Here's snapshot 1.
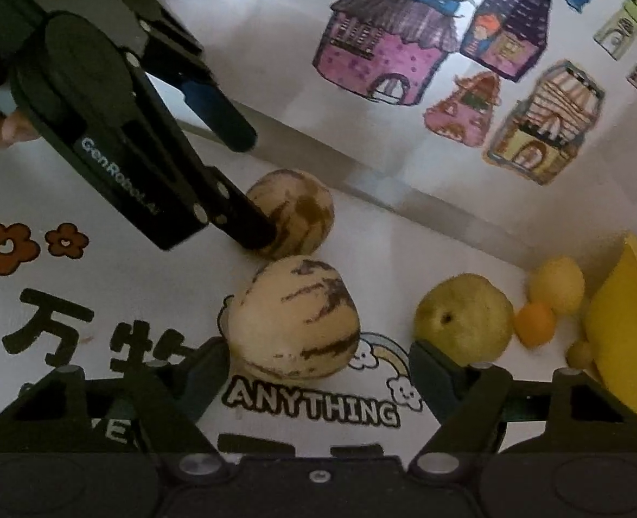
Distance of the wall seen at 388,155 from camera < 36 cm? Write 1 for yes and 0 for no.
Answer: 1
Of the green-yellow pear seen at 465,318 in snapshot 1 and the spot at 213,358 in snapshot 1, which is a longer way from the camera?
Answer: green-yellow pear seen at 465,318 in snapshot 1
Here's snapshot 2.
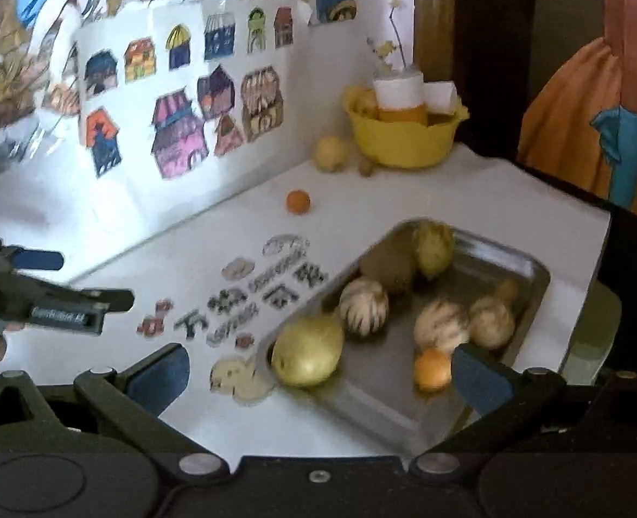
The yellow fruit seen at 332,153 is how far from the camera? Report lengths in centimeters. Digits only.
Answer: 62.7
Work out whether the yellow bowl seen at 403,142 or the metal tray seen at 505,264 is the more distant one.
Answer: yellow bowl
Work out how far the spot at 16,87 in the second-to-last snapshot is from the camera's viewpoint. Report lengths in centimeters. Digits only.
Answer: 8.6
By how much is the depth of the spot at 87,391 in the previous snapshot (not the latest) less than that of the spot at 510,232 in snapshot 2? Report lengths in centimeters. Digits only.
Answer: 43.8
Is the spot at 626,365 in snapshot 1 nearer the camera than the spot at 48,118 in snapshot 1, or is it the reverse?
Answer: spot at 48,118 in snapshot 1
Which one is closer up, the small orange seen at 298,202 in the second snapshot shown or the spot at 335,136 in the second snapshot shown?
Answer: small orange seen at 298,202 in the second snapshot shown
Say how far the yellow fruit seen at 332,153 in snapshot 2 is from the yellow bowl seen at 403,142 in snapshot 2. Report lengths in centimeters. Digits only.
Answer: 11.4
